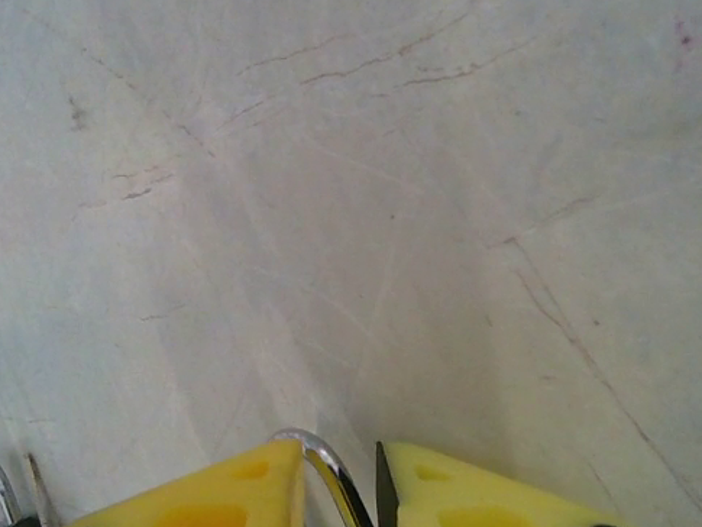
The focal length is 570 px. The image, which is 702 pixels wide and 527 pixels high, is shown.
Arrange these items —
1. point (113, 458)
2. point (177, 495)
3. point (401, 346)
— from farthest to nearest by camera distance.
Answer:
point (113, 458) > point (401, 346) > point (177, 495)

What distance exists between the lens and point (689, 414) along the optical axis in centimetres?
6.9

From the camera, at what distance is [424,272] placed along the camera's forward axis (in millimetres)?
86

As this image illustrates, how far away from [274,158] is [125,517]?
0.06 m

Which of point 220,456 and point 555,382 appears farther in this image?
point 220,456

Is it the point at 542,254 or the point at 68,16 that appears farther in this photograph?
the point at 68,16

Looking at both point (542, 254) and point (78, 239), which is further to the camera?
point (78, 239)

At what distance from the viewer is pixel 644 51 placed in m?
0.07

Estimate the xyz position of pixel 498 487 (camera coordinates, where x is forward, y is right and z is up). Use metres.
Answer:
(0.072, 0.018, -0.028)

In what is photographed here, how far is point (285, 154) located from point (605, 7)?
0.05 m

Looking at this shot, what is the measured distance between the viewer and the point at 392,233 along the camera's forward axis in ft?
0.29

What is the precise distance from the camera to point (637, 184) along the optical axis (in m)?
0.07

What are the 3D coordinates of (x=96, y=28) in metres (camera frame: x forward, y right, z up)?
(0.120, -0.055, 0.051)

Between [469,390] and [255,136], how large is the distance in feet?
0.18

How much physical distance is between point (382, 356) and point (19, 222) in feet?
0.38

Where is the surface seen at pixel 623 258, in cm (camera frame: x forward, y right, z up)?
(7.1, 3.3, 0.1)

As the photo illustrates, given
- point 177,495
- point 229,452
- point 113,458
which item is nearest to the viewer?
point 177,495

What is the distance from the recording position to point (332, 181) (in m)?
0.09

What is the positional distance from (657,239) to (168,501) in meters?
0.07

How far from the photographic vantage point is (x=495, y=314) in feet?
0.27

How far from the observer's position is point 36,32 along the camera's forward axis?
5.22 inches

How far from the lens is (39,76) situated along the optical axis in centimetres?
13.5

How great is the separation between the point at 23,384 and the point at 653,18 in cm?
17.7
